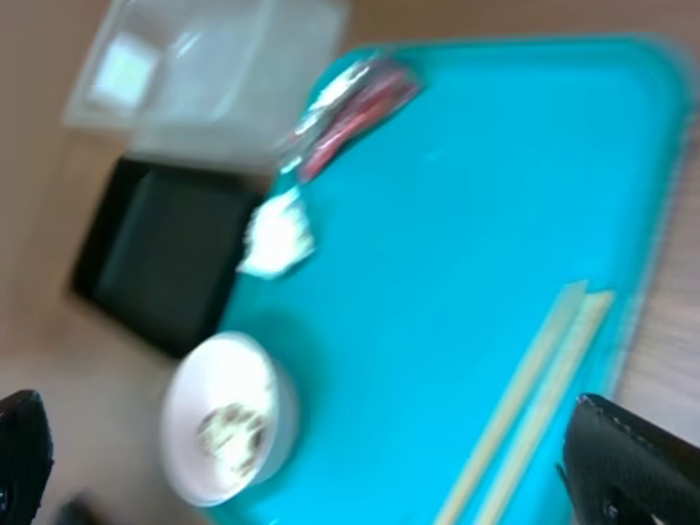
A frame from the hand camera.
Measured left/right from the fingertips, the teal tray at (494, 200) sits 12.9 centimeters right.
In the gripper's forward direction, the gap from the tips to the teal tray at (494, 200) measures 27.6 centimeters.
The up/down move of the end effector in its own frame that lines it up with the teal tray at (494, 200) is 7.0 centimeters down.
